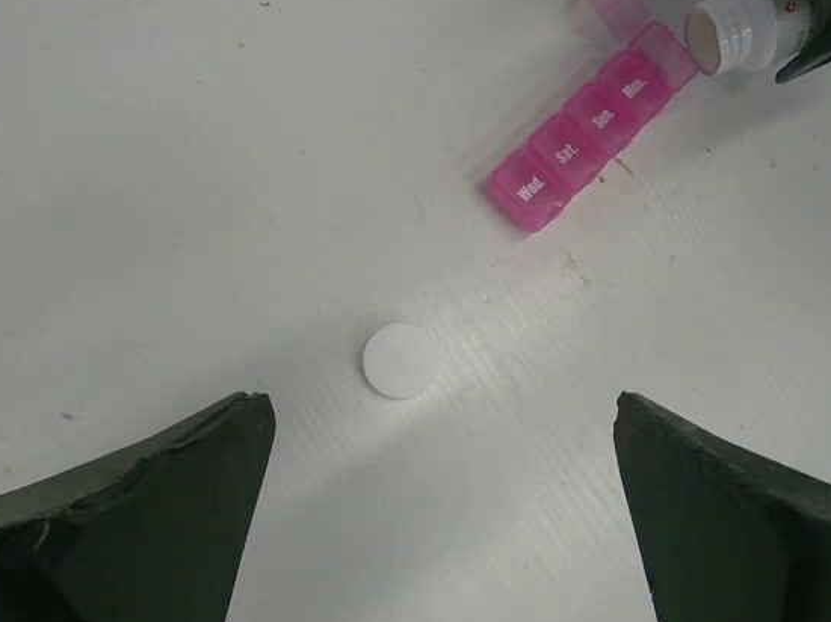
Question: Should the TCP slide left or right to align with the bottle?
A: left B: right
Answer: B: right

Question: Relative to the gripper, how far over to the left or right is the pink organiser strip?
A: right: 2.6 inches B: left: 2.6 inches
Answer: A: right: 2.6 inches

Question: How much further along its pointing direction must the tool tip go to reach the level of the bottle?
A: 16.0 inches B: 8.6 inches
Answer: B: 8.6 inches

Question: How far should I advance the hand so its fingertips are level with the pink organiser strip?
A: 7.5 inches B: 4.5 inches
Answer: A: 7.5 inches

